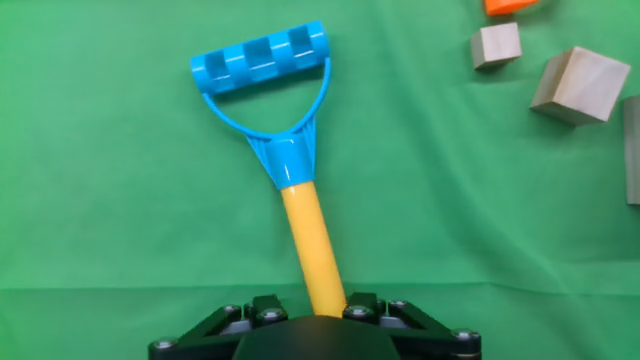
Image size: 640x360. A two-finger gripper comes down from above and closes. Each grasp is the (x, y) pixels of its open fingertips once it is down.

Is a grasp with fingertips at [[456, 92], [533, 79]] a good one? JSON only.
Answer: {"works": false, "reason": "slips"}

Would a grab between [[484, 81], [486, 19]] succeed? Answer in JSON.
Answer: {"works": true}

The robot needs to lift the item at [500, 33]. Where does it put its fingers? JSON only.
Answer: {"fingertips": [[452, 57], [528, 43]]}

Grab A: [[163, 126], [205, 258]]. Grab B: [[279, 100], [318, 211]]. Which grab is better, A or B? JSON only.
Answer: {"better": "B", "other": "misses"}

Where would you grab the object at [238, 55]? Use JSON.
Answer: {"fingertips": [[192, 92], [335, 34]]}

